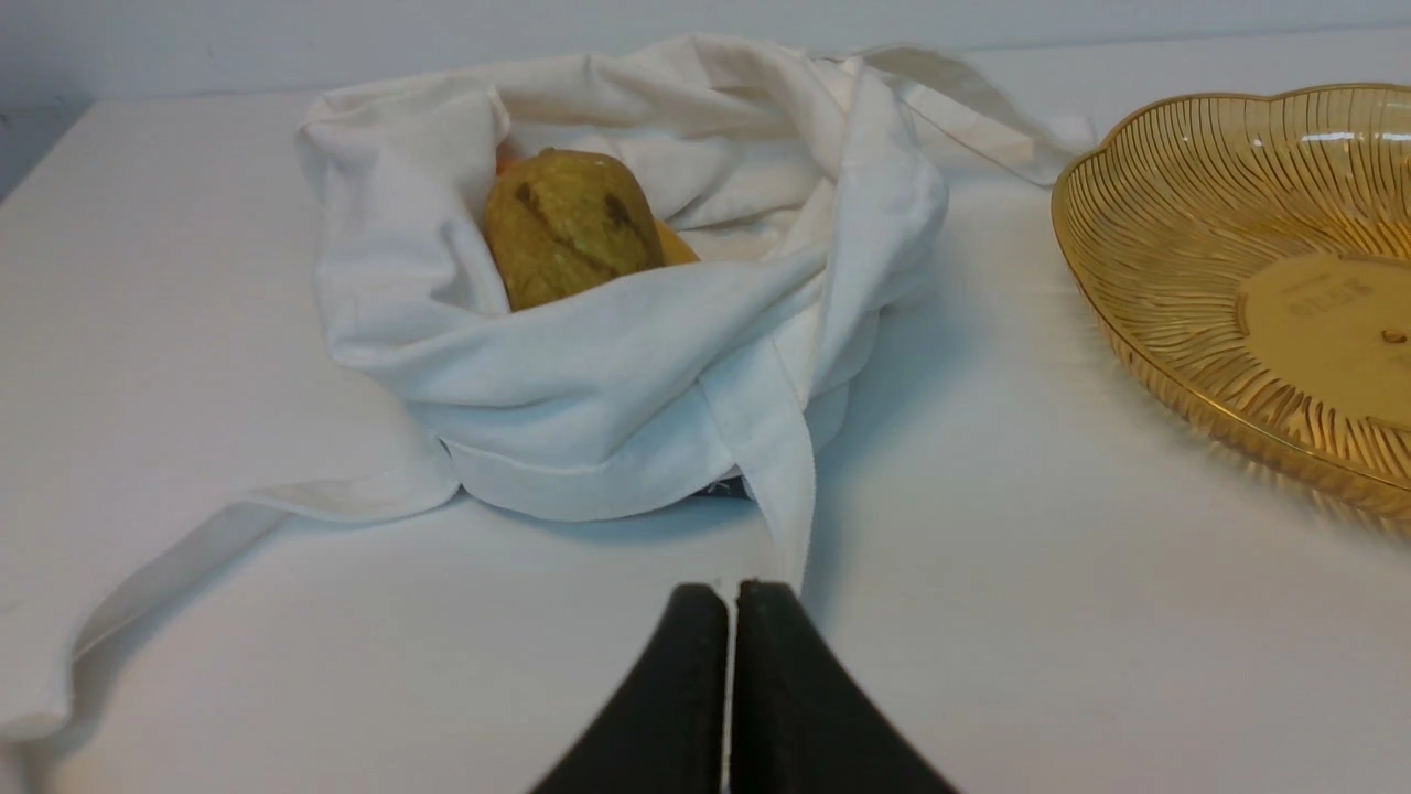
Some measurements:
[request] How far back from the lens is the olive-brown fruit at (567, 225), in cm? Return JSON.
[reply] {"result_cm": 25.7}
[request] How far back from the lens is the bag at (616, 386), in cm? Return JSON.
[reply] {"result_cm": 24.9}
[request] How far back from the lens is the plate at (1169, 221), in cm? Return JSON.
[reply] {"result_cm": 39.6}
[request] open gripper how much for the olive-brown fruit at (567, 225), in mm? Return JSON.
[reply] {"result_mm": 43}
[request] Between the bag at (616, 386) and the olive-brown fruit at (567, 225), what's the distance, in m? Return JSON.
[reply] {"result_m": 0.044}
